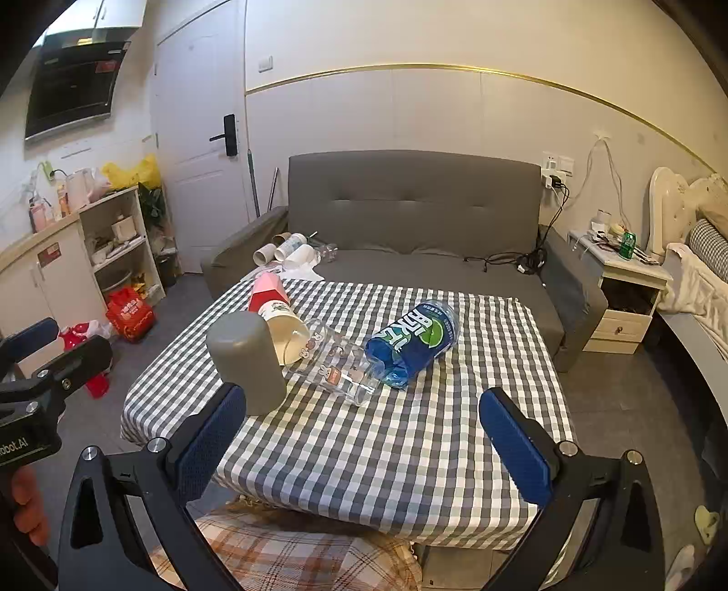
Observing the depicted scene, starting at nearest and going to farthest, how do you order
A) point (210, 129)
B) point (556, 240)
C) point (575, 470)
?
point (575, 470) → point (556, 240) → point (210, 129)

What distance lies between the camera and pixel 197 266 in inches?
70.68

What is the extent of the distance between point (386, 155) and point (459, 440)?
112.2 cm

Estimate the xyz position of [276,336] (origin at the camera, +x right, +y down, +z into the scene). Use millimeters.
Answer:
(-107, 37, 330)

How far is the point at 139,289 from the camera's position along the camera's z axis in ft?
4.46

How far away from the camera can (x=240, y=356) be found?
23.7 cm

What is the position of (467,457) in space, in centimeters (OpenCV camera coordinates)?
(9.8, 14.4, 22.6)

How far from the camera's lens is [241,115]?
1156mm

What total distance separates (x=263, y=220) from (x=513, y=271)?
1.09m

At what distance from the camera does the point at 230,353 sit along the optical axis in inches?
9.18

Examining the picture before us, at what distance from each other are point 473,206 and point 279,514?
1.16 m

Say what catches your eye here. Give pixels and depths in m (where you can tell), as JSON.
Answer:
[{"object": "paper cup", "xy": [285, 328], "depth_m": 0.331}, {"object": "blue-labelled bottle", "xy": [414, 341], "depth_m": 0.290}, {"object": "clear glass", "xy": [339, 368]}]

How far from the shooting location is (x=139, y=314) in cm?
117.9

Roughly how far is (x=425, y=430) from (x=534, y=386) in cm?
15.5

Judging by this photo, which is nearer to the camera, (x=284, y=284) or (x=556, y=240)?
(x=284, y=284)

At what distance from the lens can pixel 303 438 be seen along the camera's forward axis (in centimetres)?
25.4

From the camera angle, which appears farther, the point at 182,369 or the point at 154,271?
the point at 154,271

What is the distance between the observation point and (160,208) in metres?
1.49
